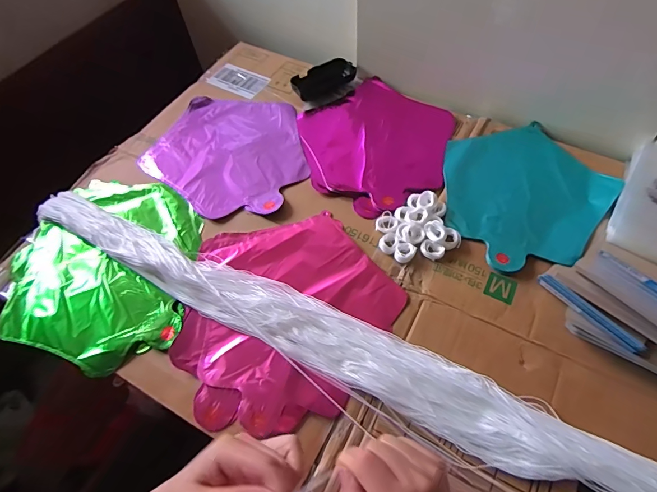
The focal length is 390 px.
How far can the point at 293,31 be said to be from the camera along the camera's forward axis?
1.108 m

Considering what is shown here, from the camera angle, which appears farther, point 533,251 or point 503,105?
point 503,105

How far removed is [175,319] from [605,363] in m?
0.482

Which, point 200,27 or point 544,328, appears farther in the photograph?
point 200,27

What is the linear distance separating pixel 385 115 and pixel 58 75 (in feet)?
2.356

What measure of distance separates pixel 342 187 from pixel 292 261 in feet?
0.450

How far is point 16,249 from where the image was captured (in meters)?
0.543

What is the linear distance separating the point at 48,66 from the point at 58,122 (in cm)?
11.8

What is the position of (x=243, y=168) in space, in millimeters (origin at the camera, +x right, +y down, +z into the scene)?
(-127, -114, 587)

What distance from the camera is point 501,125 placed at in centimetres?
63.2

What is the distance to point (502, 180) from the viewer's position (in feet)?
1.836

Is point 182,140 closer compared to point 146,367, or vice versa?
point 146,367

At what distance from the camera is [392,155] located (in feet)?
1.934

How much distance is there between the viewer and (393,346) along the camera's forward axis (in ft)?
1.412

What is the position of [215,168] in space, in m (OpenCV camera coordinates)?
(-0.169, -0.116, 0.593)

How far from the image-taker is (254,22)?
1064 millimetres

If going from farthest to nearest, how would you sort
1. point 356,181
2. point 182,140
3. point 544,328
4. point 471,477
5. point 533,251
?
point 182,140, point 356,181, point 533,251, point 544,328, point 471,477

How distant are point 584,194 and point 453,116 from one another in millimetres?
227

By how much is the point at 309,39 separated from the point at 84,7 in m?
0.559

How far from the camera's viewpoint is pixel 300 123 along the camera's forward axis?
2.112 ft

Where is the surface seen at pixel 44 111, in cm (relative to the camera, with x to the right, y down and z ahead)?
(-61.4, -29.0, 85.8)

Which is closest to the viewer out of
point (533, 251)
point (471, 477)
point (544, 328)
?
point (471, 477)

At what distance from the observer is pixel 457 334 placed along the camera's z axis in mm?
450
